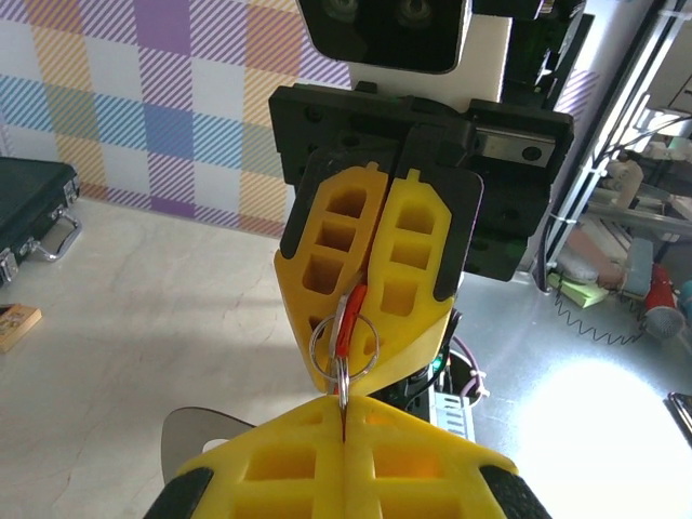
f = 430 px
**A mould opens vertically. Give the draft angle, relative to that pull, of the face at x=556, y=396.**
90 deg

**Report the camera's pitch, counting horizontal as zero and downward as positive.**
34 deg

